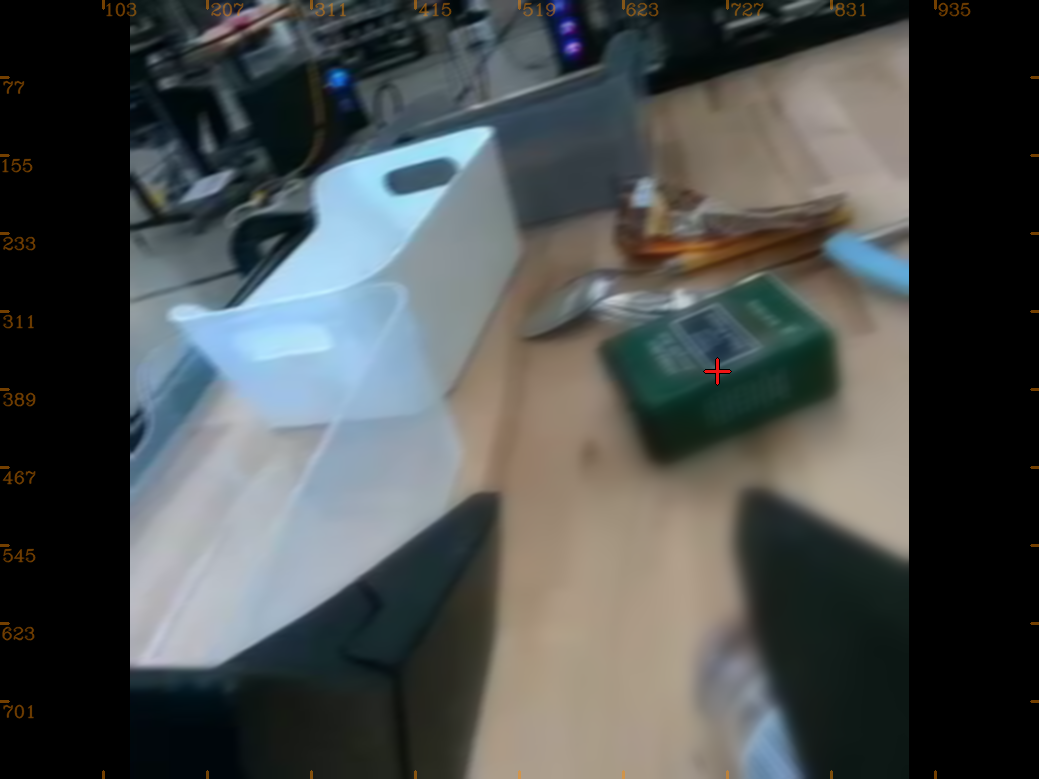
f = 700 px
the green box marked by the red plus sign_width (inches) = 3.2
